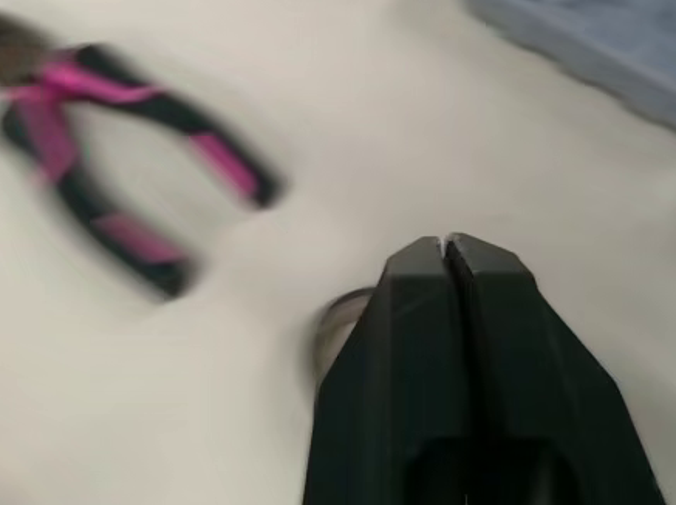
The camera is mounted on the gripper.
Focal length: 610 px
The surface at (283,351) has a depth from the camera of 17.9 cm.
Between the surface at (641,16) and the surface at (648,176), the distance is 6.2 cm.
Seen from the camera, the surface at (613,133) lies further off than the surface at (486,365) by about 12.4 cm.
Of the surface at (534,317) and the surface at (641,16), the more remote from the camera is the surface at (641,16).
